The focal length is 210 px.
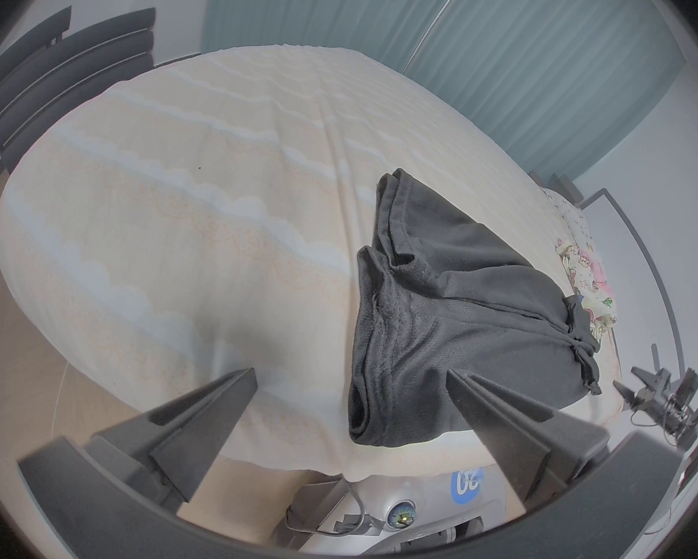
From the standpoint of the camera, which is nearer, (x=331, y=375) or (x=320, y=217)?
(x=331, y=375)

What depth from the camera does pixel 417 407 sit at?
0.304 ft

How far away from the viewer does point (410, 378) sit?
0.309 feet

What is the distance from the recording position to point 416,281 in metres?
0.112

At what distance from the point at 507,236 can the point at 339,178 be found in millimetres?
281

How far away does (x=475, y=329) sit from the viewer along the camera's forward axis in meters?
0.125

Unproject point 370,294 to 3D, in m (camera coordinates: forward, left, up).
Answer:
(0.109, -0.011, -0.008)

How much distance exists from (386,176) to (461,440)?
0.683ft

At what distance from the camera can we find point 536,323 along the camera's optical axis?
171 millimetres

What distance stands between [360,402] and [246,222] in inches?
4.41

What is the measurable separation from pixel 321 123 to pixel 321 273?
0.577ft

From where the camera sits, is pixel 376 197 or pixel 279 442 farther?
pixel 376 197

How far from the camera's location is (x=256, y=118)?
15.1 cm

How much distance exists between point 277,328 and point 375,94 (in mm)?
487

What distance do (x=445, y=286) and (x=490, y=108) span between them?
174.5 cm

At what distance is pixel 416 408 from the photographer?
92 mm

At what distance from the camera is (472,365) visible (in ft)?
0.388

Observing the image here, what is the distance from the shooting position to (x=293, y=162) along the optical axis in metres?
0.143

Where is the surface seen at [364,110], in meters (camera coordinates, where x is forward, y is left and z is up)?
(0.259, -0.025, 0.257)

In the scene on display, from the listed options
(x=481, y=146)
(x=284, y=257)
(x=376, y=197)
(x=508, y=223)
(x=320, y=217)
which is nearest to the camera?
(x=284, y=257)

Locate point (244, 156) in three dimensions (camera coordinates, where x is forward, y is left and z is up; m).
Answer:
(0.127, 0.077, 0.090)

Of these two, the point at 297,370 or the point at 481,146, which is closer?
the point at 297,370

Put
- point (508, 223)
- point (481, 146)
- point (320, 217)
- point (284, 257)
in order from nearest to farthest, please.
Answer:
point (284, 257) < point (320, 217) < point (508, 223) < point (481, 146)
